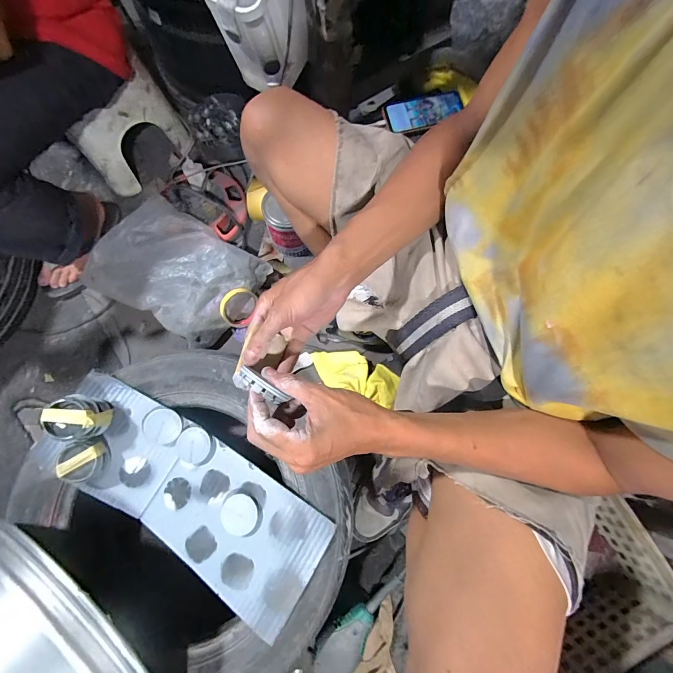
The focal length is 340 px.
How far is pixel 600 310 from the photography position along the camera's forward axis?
0.234m

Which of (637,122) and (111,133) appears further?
(111,133)

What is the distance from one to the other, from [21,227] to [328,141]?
50.6cm

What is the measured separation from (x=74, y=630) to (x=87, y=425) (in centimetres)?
23.9

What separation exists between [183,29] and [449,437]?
3.061ft

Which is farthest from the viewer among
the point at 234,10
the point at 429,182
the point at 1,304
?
the point at 1,304

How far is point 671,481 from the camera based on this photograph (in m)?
0.265

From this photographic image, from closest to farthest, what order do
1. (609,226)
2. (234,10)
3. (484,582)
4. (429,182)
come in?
(609,226), (484,582), (429,182), (234,10)

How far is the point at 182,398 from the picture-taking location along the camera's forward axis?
1.913 feet

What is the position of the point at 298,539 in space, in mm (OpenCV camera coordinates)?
(-58, 309, 511)

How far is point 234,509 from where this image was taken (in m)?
0.518

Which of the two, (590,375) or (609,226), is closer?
(609,226)

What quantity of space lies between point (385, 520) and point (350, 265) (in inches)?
20.44

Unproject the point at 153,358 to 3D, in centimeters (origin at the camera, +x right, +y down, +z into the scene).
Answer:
(-32.5, 4.0, 59.7)

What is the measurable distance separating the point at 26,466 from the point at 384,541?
63.6 cm

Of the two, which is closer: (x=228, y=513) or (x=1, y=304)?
(x=228, y=513)

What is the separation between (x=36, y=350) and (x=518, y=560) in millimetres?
985

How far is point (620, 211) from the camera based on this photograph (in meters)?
0.199

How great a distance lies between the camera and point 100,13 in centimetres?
54.1

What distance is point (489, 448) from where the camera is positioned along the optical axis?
1.047 ft

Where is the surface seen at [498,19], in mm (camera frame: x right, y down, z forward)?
(318, -621, 658)

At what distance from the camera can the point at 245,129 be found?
40.9 cm

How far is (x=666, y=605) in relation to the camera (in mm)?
550
